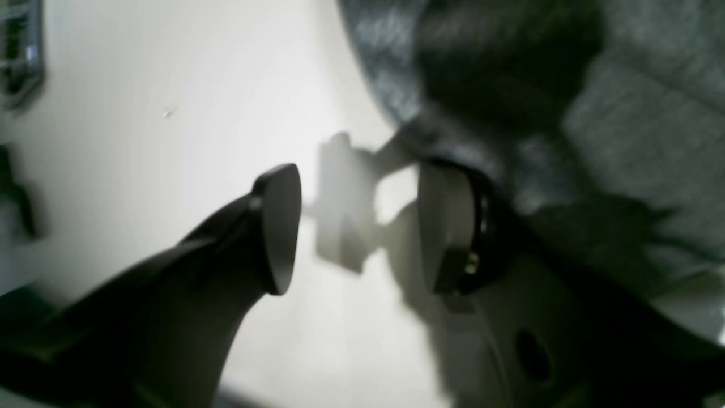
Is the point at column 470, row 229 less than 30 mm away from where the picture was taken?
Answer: no
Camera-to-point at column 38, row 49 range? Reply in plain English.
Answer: 289 mm.
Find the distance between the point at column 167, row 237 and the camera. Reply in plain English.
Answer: Looks like 237 mm.
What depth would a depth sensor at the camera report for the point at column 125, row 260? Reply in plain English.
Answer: Around 316 mm.
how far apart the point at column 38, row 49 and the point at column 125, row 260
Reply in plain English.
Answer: Approximately 221 mm.
